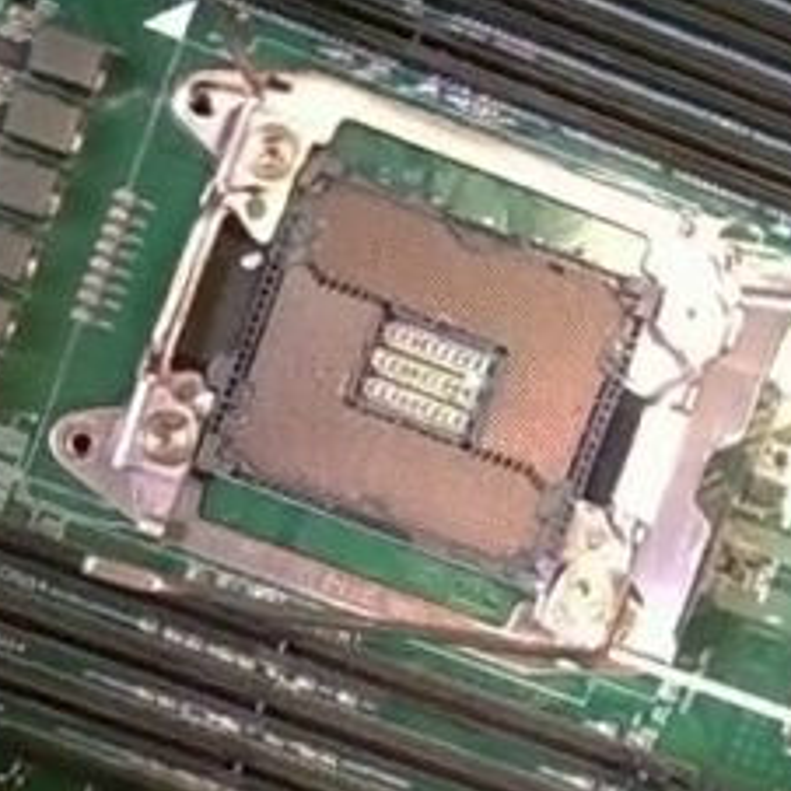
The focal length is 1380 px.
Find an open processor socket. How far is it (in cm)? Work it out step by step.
Pixel: (432, 372)
Endpoints: (568, 649), (700, 206)
Apparent size = sqrt((700 - 568)^2 + (649 - 206)^2) = 462 px
Physical size ≈ 7.1 cm
Distance = focal length * physical size / apparent size = 1380 * 7.1 / 462 = 21.2 cm
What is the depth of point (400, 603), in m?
0.218
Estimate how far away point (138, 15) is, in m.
0.212
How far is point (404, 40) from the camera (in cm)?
21.1
